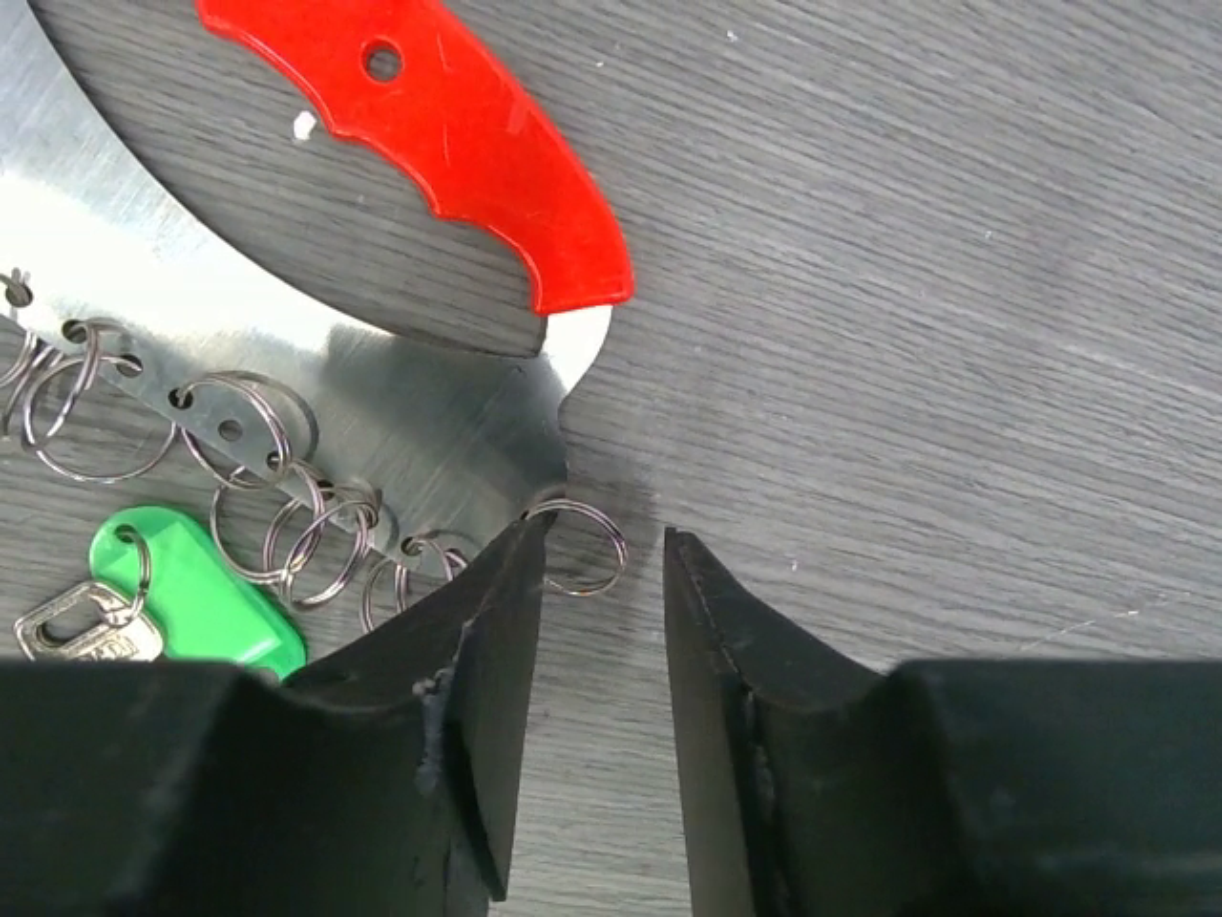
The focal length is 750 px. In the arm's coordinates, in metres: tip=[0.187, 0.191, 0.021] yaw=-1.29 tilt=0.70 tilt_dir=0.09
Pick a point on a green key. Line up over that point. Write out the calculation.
Green key: pixel (210, 612)
Where the gripper would land: (593, 533)
Gap right in the image: about -0.075 m
Gap up in the image: about -0.011 m
Image right, in the arm's axes = (cos(yaw), sin(yaw)) = (cos(-1.29), sin(-1.29)) = (0.277, -0.961)
Image up, in the arm's axes = (-sin(yaw), cos(yaw)) = (0.961, 0.277)
Move = gap right * image right + gap up * image up = -0.075 * (0.277, -0.961) + (-0.011) * (0.961, 0.277) = (-0.031, 0.069) m
New position = tip + move = (0.187, 0.191) + (-0.031, 0.069) = (0.156, 0.260) m
Distance to move = sqrt((-0.031)^2 + 0.069^2) = 0.076 m
Lined up before moving (within 0.02 m)? 0.076 >= 0.02, so no
